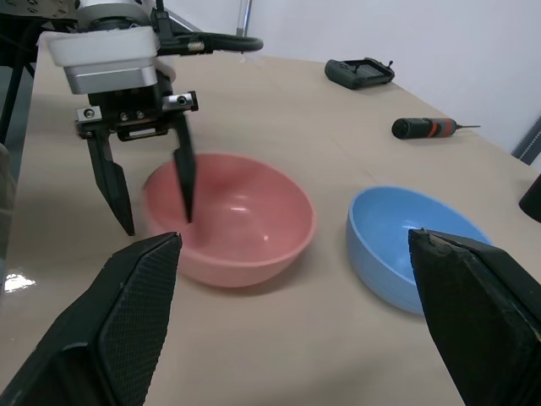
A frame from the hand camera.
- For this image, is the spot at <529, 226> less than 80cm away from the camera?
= Yes
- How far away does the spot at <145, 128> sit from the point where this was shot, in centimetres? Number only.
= 24.0
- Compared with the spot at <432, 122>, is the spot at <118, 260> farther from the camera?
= No
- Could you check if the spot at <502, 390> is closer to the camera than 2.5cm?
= No
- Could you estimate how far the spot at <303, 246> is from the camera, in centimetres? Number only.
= 25.2
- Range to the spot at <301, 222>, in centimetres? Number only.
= 30.1
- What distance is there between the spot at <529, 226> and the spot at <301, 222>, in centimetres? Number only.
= 35.1
